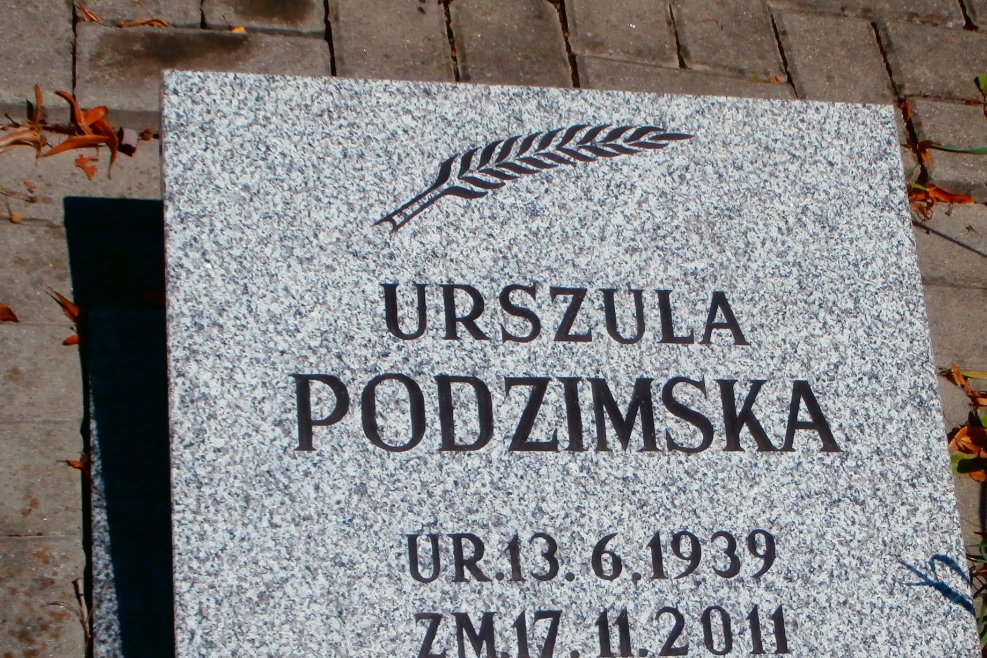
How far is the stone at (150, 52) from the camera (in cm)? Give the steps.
Edge pixels: (78, 59), (329, 72)
Actual size: about 20.4 cm
Apparent size = sqrt((329 - 78)^2 + (72 - 59)^2) = 251 px
Focal length: about 2180 px
Depth = focal length * actual size / apparent size = 2180 * 20.4 / 251 = 177.2 cm
